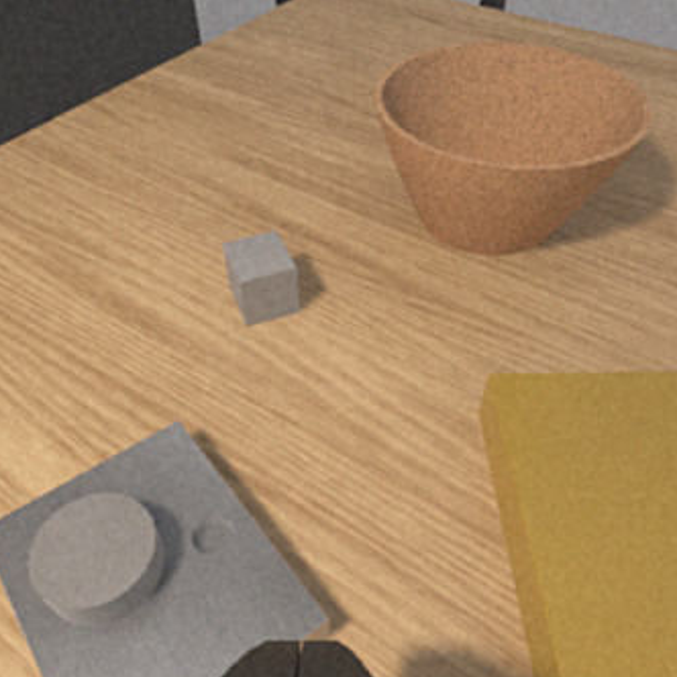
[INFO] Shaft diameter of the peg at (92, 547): 3.7 centimeters
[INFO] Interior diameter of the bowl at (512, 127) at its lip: 11.8 centimeters
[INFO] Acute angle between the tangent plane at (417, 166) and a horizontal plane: 69 degrees
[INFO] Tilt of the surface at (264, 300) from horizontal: 90 degrees
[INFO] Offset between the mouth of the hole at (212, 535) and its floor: 0.5 centimeters
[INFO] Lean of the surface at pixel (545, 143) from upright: 25 degrees
